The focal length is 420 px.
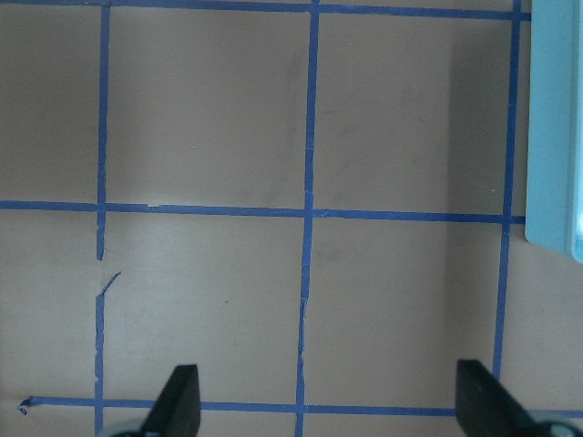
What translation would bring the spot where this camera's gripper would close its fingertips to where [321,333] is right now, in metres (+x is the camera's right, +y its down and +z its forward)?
(0.022, 0.082, 0.355)

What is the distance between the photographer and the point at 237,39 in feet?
1.623

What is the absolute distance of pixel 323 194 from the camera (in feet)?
1.659

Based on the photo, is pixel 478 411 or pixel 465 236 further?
pixel 465 236

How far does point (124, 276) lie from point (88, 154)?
0.495ft

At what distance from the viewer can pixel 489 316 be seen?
20.30 inches

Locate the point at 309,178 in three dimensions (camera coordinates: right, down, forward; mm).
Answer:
(19, -47, 505)

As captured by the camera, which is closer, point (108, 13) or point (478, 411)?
point (478, 411)

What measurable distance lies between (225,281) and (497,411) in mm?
419

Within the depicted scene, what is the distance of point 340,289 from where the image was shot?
512 mm

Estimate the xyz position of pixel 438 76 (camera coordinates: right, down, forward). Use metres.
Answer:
(0.171, -0.168, 0.499)

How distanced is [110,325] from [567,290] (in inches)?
21.94

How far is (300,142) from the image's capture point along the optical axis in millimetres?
502

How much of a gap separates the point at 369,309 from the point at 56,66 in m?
0.469

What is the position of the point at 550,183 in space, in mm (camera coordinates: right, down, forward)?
(274, -38, 451)

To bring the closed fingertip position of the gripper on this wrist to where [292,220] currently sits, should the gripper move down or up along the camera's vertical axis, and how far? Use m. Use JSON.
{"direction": "up", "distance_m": 0.055}

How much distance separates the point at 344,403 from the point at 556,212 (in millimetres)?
325

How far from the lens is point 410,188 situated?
50.6 centimetres

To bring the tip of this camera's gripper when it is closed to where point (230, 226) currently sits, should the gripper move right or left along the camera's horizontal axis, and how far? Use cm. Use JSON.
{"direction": "left", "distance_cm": 8.6}

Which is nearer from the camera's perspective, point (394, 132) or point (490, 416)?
point (490, 416)

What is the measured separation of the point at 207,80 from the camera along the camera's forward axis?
0.497 m

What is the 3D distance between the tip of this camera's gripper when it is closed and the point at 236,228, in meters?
0.359

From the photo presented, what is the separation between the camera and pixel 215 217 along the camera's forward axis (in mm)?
506

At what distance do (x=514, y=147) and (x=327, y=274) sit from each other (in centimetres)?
26.9

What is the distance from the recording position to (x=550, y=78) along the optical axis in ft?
1.484
